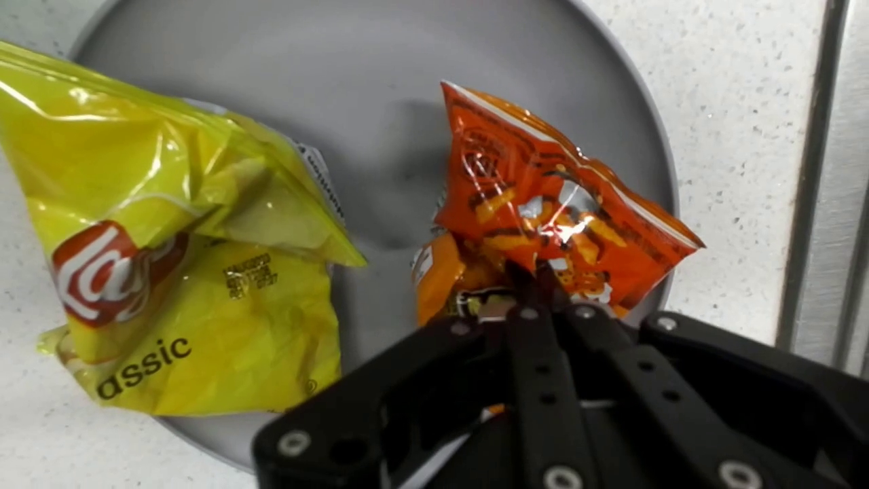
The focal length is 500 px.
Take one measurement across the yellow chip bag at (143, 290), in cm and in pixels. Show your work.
Real size ≈ 10.0 cm
Edge pixels: (108, 405), (201, 109)
Apparent size = sqrt((201 - 108)^2 + (405 - 109)^2) = 310 px
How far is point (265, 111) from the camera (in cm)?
19.9
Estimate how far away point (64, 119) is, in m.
0.136
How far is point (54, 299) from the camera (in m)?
0.236
